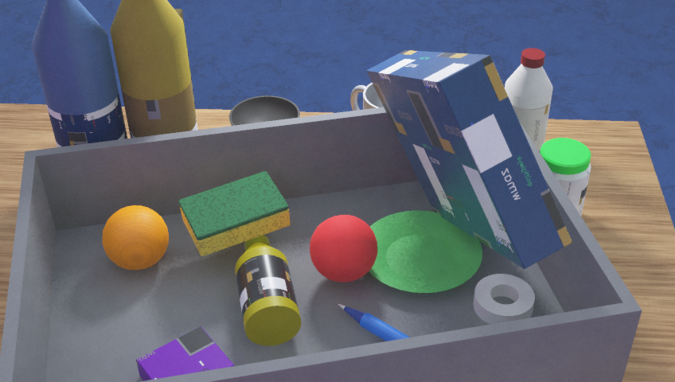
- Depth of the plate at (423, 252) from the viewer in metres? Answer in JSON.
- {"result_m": 1.096}
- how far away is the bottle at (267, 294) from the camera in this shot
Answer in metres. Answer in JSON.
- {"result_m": 0.963}
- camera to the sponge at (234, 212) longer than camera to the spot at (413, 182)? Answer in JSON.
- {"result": false}
